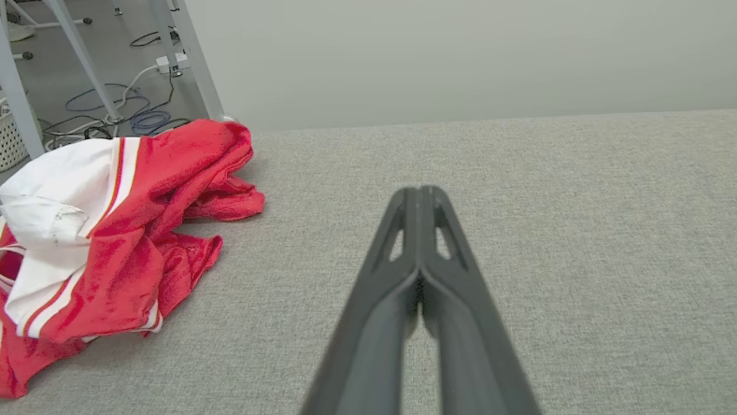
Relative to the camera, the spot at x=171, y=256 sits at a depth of 12.5 in.
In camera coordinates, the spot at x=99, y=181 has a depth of 13.1 in.
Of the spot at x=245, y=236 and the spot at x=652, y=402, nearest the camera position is the spot at x=652, y=402.
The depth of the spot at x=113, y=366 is 11.2 in.
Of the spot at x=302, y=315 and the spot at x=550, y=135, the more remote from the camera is the spot at x=550, y=135.
